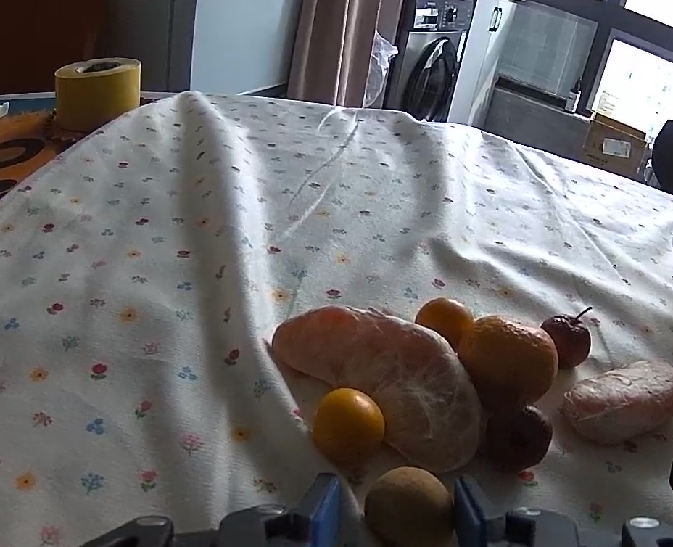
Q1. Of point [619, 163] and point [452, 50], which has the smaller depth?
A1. point [452, 50]

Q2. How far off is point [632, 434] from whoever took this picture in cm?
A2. 18.8

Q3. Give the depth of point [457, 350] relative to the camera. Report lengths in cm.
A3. 21.4

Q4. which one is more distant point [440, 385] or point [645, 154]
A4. point [645, 154]

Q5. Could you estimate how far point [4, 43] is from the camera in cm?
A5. 82.7

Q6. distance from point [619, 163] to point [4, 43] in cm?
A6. 232.6

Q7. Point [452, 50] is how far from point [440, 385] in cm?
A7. 194.8

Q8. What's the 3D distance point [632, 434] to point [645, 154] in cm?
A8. 237.2

